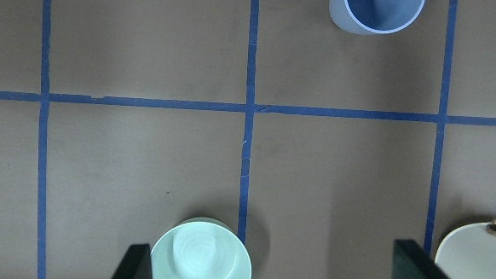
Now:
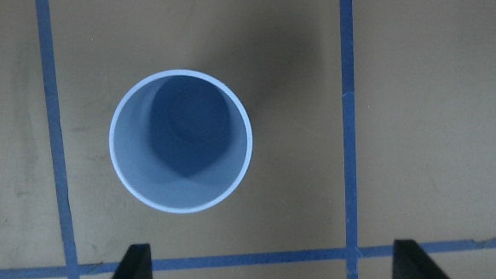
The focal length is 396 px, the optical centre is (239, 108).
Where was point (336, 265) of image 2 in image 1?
[429, 126]
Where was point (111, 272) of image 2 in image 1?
[276, 112]
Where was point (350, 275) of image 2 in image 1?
[439, 134]
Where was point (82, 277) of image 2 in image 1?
[255, 113]
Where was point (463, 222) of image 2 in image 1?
out of view
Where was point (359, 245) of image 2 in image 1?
[447, 114]
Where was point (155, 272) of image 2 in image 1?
[307, 116]
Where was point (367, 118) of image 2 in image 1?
[463, 24]
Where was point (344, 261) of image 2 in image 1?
[436, 124]
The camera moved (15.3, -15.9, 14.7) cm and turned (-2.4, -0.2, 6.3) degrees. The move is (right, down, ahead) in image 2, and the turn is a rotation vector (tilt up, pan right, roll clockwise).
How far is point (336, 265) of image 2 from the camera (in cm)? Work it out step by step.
Same point in image 1: (429, 126)
Lens distortion: small
Without the rotation = (429, 126) rotated by (2.4, 0.2, -6.3) degrees = (431, 88)
Shift in y = 88 - 265 = -177 px
Pixels from centre = 88 - 108 = -20 px
Depth = (focal length * move down - pixels from centre * move ahead) / shift = (396 * (-15.9) - (-20) * 14.7) / (-177) = (-6296.4 - (-294)) / (-177) = -6002.4 / (-177) = 33.9 cm
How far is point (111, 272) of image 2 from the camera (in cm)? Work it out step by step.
Same point in image 1: (276, 112)
Lens distortion: small
Without the rotation = (276, 112) rotated by (2.4, 0.2, -6.3) degrees = (277, 91)
Shift in y = 91 - 272 = -181 px
Pixels from centre = 91 - 108 = -17 px
Depth = (focal length * move down - pixels from centre * move ahead) / shift = (396 * (-15.9) - (-17) * 14.7) / (-181) = (-6296.4 - (-249.9)) / (-181) = -6046.5 / (-181) = 33.4 cm
